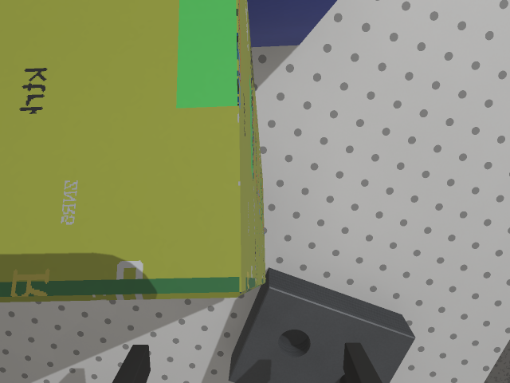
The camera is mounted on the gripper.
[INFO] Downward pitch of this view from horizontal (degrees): 74
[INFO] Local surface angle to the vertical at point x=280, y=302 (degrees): 90
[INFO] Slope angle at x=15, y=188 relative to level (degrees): 29
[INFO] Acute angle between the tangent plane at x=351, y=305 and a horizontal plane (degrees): 90
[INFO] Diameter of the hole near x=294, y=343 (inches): 0.6
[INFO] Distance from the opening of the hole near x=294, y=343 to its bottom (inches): 0.4
